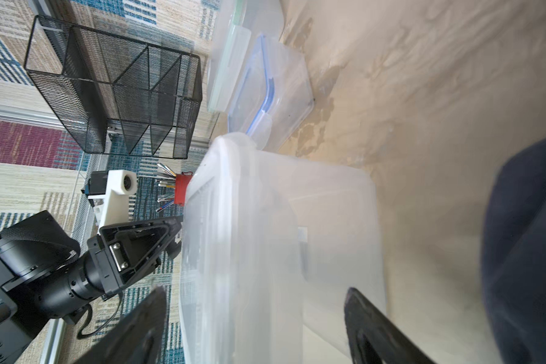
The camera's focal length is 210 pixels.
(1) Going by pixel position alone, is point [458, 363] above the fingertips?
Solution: no
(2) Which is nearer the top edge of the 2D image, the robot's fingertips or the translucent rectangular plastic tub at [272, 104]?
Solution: the translucent rectangular plastic tub at [272, 104]
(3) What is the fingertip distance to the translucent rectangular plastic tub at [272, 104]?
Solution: 15 centimeters
